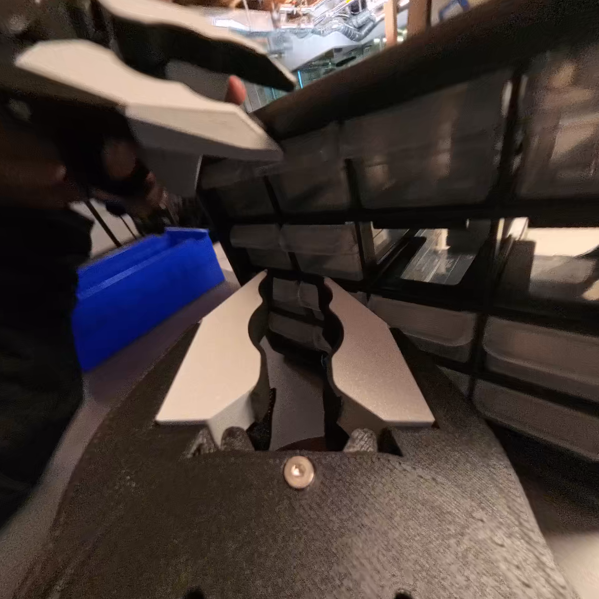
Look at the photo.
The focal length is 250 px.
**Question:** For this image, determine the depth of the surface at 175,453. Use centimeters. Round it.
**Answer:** ~6cm.

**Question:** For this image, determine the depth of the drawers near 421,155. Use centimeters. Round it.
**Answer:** ~9cm.

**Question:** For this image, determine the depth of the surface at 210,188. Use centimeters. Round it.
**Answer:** ~19cm.

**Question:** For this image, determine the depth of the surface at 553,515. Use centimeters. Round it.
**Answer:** ~13cm.

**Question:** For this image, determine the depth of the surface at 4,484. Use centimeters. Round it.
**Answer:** ~19cm.

